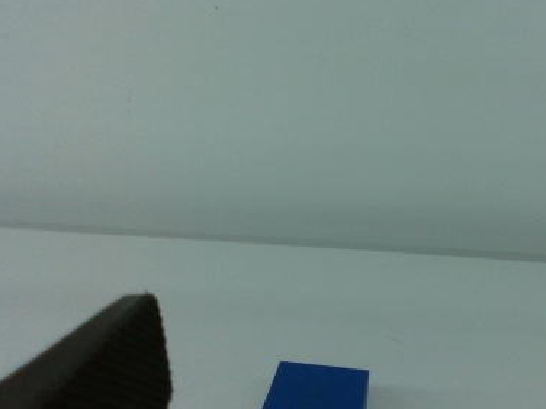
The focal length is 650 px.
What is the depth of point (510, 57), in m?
0.591
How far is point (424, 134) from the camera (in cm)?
61.9
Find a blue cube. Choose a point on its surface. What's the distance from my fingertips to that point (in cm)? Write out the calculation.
Where the fingertips would meet: pixel (411, 352), depth ≈ 11.9 cm
Blue cube: pixel (314, 398), depth ≈ 37.1 cm
Forward = object depth - fingertip depth = 37.1 - 11.9 = 25.2 cm
Right of the fingertips ≈ -3.9 cm
Down from the fingertips ≈ 9.3 cm
Total distance = √(forward² + right² + down²) = √(25.2² + (-3.9)² + 9.3²) = 27.1 cm
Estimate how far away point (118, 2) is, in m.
0.575
